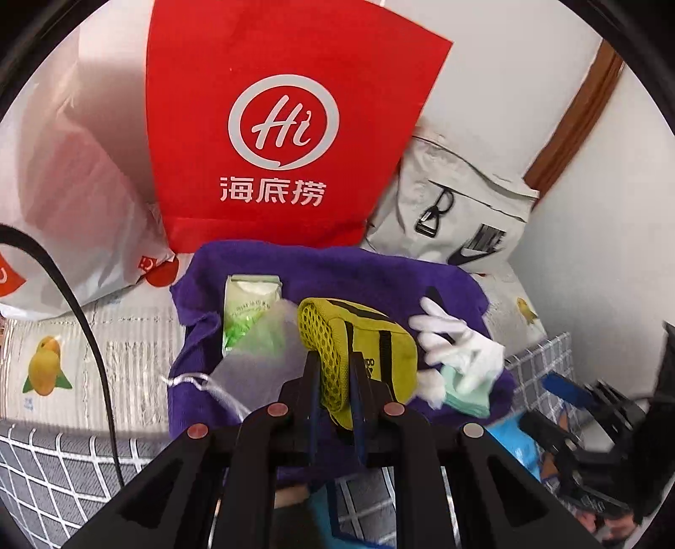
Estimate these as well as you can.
(1) Depth-wise, how much farther is the spot at column 341, row 240 than the spot at column 378, row 98, in millimetres?
Solution: about 133 mm
(2) Depth-wise, how much farther is the spot at column 186, row 415 than the spot at column 376, row 456, in millimetres?
Solution: about 81 mm
(3) Depth-wise, how much farther is the spot at column 144, row 394 than the spot at column 305, row 76, in millimetres?
Solution: about 35 mm
(4) Between the spot at column 341, row 240 and the spot at column 144, row 394, how far is it, in millimetres?
Solution: about 259 mm
